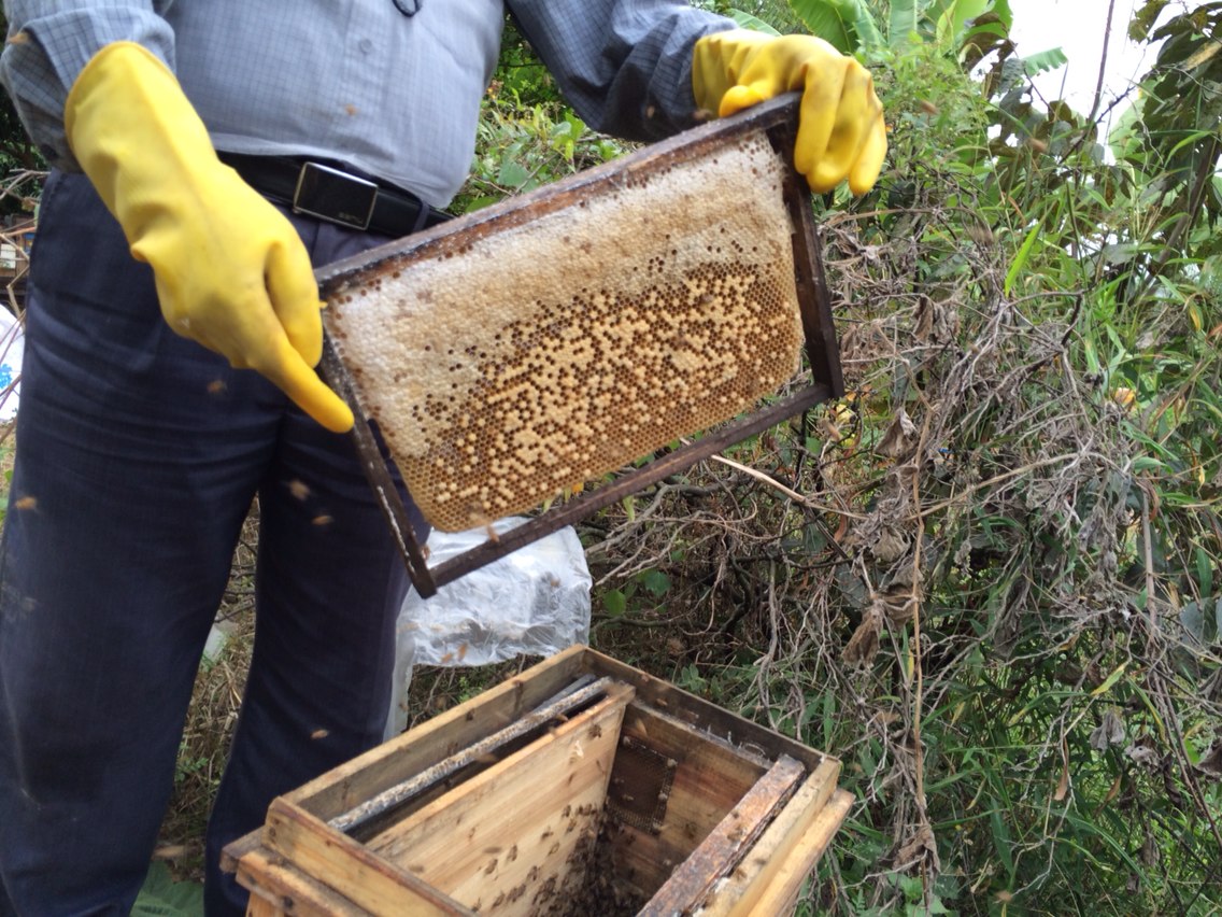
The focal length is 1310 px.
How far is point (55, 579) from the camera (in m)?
1.103
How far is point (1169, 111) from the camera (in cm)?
189.2
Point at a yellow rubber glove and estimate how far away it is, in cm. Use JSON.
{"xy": [199, 225], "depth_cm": 91.7}
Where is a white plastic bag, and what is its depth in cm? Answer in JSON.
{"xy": [494, 608], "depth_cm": 159.2}
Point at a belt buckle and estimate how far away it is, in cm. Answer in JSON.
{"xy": [334, 196], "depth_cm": 109.6}
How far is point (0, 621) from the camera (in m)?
1.147
